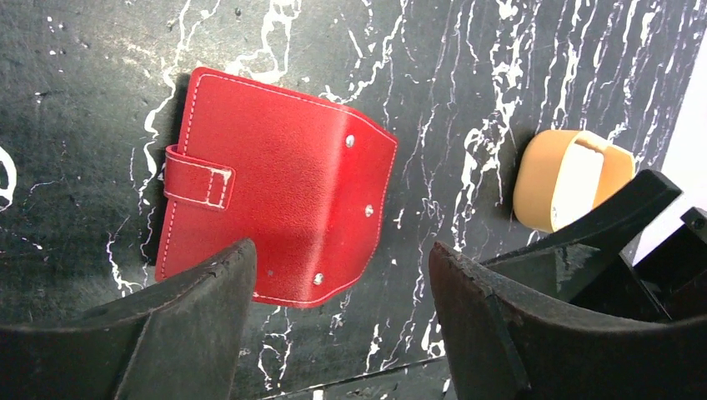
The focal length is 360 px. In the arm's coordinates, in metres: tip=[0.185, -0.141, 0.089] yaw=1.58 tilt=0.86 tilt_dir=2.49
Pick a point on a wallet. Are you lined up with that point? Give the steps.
Wallet: pixel (278, 166)
Where the gripper would land if it went straight down: (304, 227)
Offset right in the image ≈ -0.009 m
Offset up in the image ≈ 0.030 m
Image right, in the arm's axes = (cos(yaw), sin(yaw)) = (cos(1.58), sin(1.58)) = (-0.009, 1.000)
Image up, in the arm's axes = (-sin(yaw), cos(yaw)) = (-1.000, -0.009)
Move = offset right × image right + offset up × image up = -0.009 × (-0.009, 1.000) + 0.030 × (-1.000, -0.009) = (-0.030, -0.009) m
New position = tip + move = (0.185, -0.141) + (-0.030, -0.009) = (0.155, -0.150) m
Distance to move = √((-0.030)² + (-0.009)²) = 0.031 m
Lined up (within 0.02 m)? 0.031 ≥ 0.02, so no
